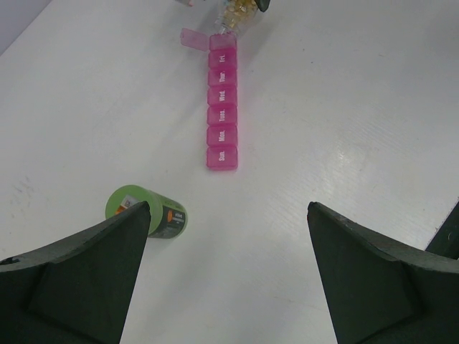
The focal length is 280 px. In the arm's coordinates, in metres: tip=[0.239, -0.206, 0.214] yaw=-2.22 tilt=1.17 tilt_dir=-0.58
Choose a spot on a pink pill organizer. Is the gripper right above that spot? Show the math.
Pink pill organizer: at (222, 78)
Where the gripper would land: (258, 235)
Offset right in the picture ≈ -0.040 m
Offset up in the picture ≈ 0.205 m
Picture right, in the arm's axes = (cos(yaw), sin(yaw)) = (cos(-2.22), sin(-2.22)) = (-0.605, -0.797)
Picture up, in the arm's axes = (-sin(yaw), cos(yaw)) = (0.797, -0.605)
Move = offset right × picture right + offset up × picture up = -0.040 × (-0.605, -0.797) + 0.205 × (0.797, -0.605) = (0.188, -0.092) m
New position = tip + move = (0.239, -0.206) + (0.188, -0.092) = (0.427, -0.298) m
Distance to move = √(0.188² + (-0.092)²) = 0.209 m
Lined up (within 0.02 m)? 0.209 ≥ 0.02, so no
